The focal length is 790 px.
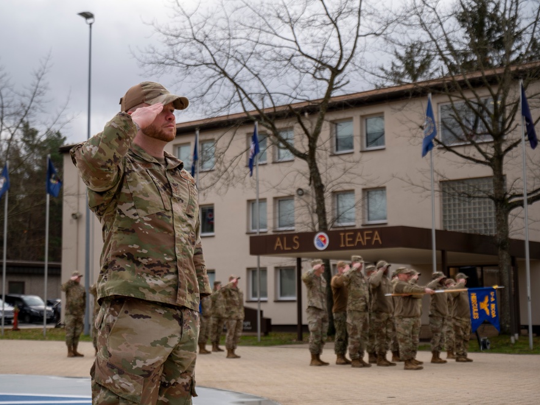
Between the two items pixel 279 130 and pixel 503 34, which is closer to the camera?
pixel 503 34

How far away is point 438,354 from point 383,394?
7.03m

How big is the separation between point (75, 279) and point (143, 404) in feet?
51.7

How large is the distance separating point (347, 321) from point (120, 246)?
12421 mm

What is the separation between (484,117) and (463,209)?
492 cm

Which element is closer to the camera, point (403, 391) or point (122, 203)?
point (122, 203)

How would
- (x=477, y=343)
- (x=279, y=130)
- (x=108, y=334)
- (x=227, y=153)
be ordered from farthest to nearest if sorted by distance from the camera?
(x=227, y=153) > (x=279, y=130) > (x=477, y=343) > (x=108, y=334)

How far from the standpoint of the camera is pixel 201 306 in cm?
2182

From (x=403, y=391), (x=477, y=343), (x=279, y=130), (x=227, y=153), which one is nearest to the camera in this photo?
(x=403, y=391)

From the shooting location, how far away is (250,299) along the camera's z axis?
3755cm

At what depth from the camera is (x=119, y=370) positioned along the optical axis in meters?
3.80

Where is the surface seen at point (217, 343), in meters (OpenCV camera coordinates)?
(-1.51, 4.04, 22.49)

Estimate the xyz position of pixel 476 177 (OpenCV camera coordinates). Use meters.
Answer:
(8.08, -0.98, 31.01)

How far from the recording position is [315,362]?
16455 millimetres

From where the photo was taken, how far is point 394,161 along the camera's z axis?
110ft

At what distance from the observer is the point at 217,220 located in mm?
39431

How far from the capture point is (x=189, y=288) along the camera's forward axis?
4.04 meters

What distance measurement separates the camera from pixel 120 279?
3.85 meters

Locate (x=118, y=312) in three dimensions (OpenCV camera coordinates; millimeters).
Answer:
(-748, 541, 3879)

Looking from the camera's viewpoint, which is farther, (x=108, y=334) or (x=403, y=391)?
(x=403, y=391)

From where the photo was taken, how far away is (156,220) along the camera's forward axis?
157 inches

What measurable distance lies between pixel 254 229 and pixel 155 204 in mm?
34347

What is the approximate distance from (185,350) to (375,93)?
99.2 feet
